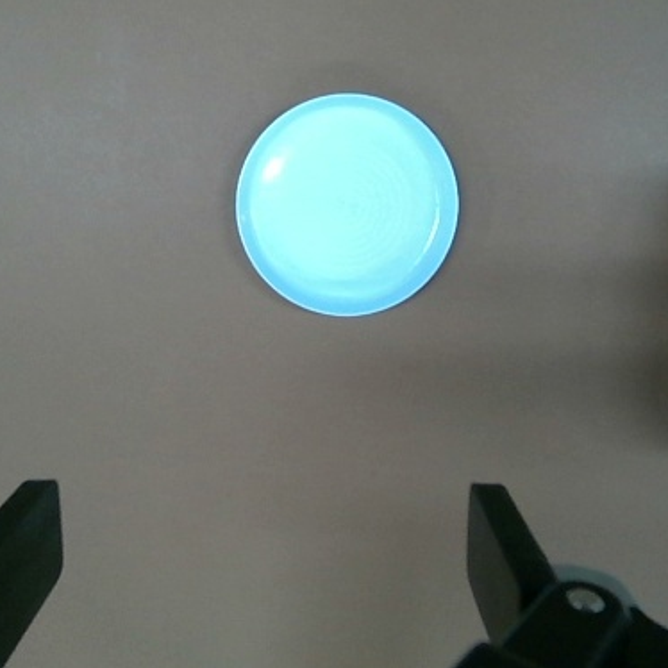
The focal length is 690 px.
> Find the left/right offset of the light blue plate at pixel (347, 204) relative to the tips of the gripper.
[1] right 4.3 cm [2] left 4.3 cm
1
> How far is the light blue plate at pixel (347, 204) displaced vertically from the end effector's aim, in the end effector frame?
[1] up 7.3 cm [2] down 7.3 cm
1
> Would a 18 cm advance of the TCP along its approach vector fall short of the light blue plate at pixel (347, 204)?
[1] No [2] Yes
2
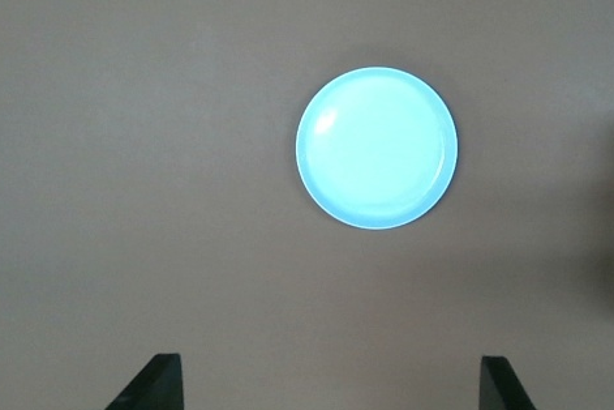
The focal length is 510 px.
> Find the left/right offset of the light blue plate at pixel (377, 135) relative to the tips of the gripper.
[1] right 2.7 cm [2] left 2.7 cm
1
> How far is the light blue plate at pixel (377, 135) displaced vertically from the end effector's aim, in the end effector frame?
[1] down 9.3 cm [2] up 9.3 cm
2
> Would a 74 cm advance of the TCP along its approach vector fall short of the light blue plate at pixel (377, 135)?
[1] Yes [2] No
2
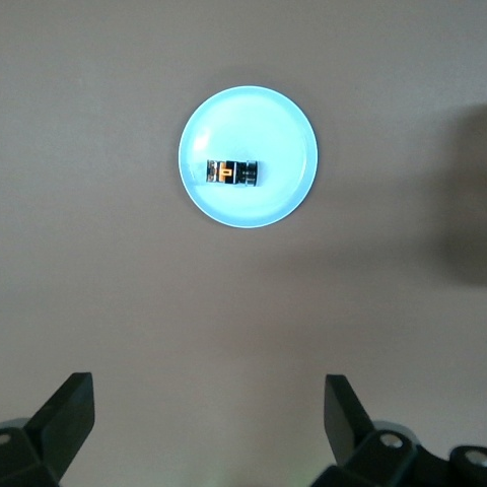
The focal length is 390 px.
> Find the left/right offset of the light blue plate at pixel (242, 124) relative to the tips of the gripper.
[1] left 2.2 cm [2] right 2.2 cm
2
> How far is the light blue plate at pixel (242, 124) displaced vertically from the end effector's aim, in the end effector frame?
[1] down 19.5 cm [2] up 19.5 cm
2
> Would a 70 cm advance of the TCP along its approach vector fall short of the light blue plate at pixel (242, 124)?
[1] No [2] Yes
1
